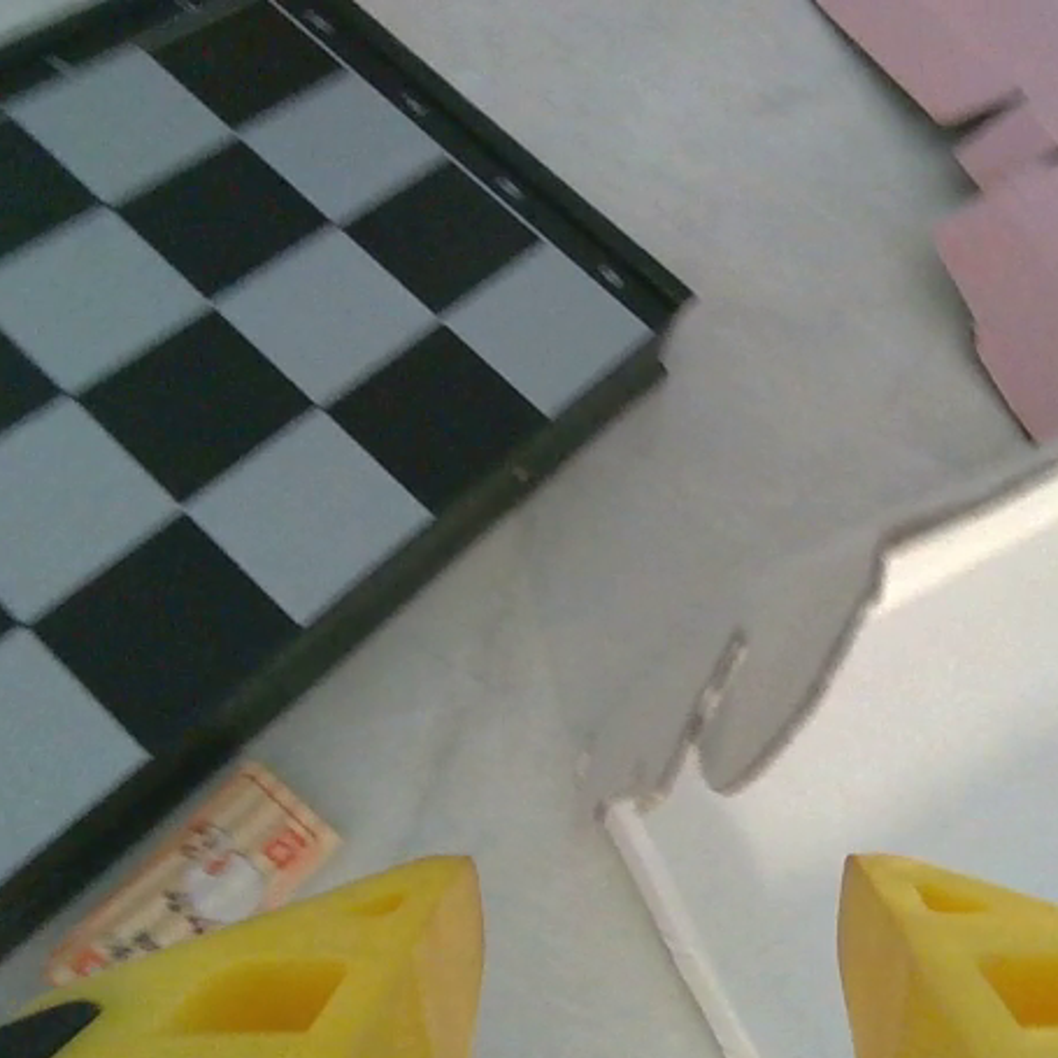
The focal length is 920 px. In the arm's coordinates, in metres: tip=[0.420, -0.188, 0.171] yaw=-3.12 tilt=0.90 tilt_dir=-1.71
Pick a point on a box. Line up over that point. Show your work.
Box: pixel (1017, 768)
Spot straight below the gripper: (546, 948)
Error right in the image ≈ 0.136 m
Error up in the image ≈ 0.048 m
Image right, in the arm's axes = (cos(yaw), sin(yaw)) = (cos(-3.12), sin(-3.12)) = (-1.000, -0.022)
Image up, in the arm's axes = (-sin(yaw), cos(yaw)) = (0.022, -1.000)
Move = error right × image right + error up × image up = 0.136 × (-1.000, -0.022) + 0.048 × (0.022, -1.000) = (-0.135, -0.051) m
Goal = tip + move = (0.420, -0.188) + (-0.135, -0.051) = (0.285, -0.239) m
Distance to move = √((-0.135)² + (-0.051)²) = 0.144 m
Lined up to begin with (within 0.02 m)? 0.144 ≥ 0.02, so no
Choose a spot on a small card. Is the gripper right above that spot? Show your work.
Small card: pixel (191, 873)
Spot straight below the gripper: (546, 948)
Error right in the image ≈ -0.082 m
Error up in the image ≈ 0.016 m
Image right, in the arm's axes = (cos(yaw), sin(yaw)) = (cos(-3.12), sin(-3.12)) = (-1.000, -0.022)
Image up, in the arm's axes = (-sin(yaw), cos(yaw)) = (0.022, -1.000)
Move = error right × image right + error up × image up = -0.082 × (-1.000, -0.022) + 0.016 × (0.022, -1.000) = (0.082, -0.014) m
Goal = tip + move = (0.420, -0.188) + (0.082, -0.014) = (0.502, -0.202) m
Distance to move = √(0.082² + (-0.014)²) = 0.083 m
Lined up (within 0.02 m)? 0.083 ≥ 0.02, so no
